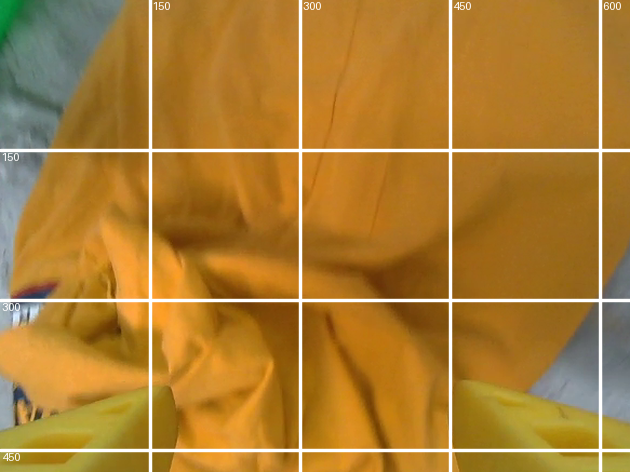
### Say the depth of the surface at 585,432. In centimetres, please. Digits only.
7

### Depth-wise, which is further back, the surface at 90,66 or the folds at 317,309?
surface at 90,66

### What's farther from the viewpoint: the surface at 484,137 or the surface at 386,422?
surface at 484,137

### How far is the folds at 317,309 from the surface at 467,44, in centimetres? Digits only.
20

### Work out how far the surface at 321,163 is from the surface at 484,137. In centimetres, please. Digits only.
10

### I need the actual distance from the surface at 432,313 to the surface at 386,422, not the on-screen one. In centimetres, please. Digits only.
6

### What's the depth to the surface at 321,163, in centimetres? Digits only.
29

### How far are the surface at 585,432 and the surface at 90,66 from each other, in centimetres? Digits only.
41

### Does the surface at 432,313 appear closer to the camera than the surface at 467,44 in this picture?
Yes

